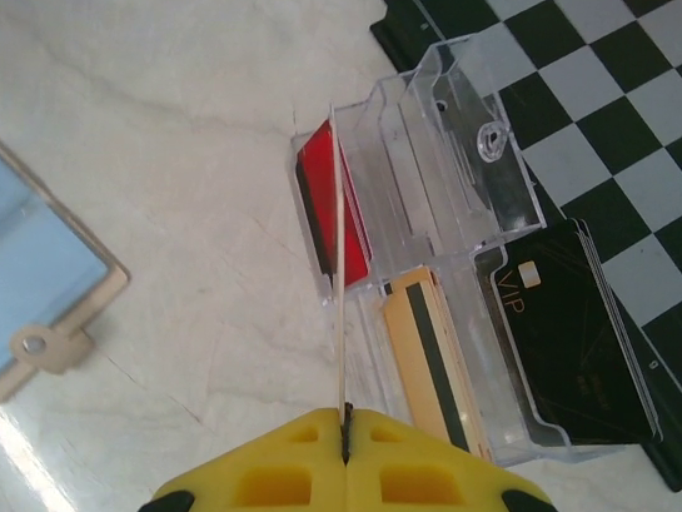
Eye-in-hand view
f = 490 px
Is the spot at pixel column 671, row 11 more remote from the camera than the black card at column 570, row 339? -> yes
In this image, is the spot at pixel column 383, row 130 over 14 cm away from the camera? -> yes
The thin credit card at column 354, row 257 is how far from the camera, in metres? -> It's roughly 0.266 m from the lens.
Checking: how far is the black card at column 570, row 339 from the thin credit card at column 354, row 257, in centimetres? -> Best guess: 11.2 cm.
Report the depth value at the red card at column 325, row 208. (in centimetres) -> The red card at column 325, row 208 sits about 28.6 cm away.
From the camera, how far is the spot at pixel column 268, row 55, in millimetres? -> Maybe 340 mm.
